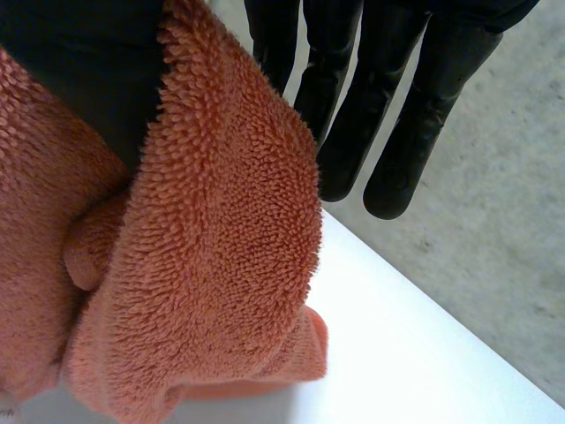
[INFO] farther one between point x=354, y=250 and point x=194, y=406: point x=354, y=250
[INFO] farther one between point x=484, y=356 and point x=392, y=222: point x=392, y=222
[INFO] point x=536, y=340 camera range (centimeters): 58
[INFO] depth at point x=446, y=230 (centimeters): 64
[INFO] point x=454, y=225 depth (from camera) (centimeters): 63
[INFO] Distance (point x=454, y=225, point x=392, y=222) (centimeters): 11
